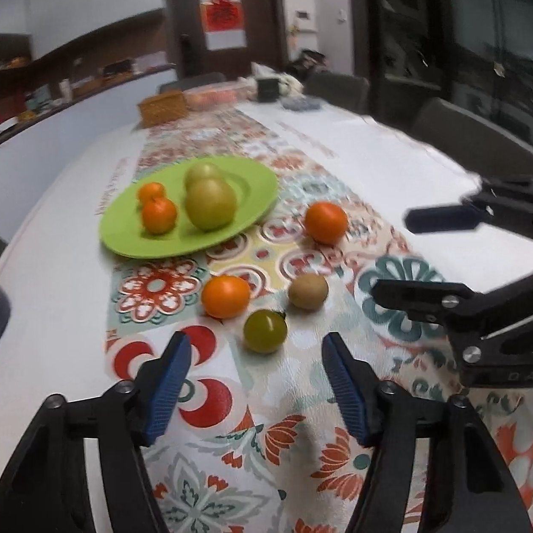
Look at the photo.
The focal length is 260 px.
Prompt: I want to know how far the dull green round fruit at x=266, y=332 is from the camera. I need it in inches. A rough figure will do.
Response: 6 inches

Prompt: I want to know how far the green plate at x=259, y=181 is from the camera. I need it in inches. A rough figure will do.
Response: 12 inches

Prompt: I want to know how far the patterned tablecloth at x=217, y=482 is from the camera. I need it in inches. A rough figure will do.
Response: 4 inches

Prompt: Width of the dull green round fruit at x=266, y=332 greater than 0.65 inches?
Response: yes

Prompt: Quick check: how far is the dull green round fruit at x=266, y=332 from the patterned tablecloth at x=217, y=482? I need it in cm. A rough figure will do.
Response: 10 centimeters

